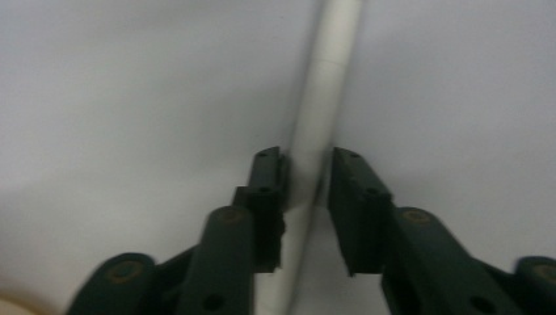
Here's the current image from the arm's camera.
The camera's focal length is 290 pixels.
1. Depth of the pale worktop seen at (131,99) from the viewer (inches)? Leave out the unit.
4.5
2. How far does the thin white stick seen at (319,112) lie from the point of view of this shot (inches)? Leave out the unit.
4.2
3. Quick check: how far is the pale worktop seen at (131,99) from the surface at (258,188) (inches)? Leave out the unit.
3.0
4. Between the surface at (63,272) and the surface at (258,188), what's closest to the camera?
surface at (258,188)
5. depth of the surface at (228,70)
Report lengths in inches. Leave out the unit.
4.4
